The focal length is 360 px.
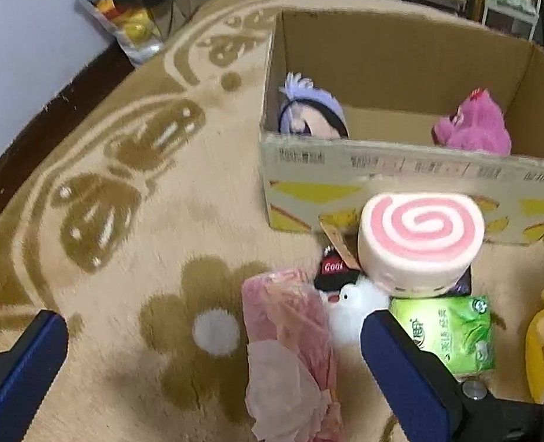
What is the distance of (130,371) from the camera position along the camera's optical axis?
22.3cm

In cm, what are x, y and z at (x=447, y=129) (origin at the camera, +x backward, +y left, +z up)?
(-30.1, -16.5, 8.2)

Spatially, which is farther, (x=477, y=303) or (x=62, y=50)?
(x=62, y=50)

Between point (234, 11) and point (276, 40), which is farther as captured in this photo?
point (234, 11)

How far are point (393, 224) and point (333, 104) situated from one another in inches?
4.74

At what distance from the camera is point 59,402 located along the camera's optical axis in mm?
206

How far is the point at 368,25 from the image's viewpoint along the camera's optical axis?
0.853 ft

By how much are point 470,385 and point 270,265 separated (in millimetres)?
206

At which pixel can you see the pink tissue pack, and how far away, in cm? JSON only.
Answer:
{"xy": [294, 377], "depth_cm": 19.7}

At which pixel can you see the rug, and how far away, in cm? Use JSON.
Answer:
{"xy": [114, 251], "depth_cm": 28.3}

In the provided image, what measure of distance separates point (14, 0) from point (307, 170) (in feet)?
3.603

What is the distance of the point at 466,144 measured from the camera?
10.34 inches

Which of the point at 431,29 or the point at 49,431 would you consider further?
the point at 431,29

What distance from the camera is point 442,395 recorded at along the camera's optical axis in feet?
0.228

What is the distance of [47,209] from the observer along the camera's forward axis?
0.312 metres

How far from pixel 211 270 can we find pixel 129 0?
3.404 feet

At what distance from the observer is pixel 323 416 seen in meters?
0.191

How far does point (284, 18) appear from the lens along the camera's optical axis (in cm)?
26.1

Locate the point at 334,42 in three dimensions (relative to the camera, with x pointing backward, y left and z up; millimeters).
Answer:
(-278, -58, 149)
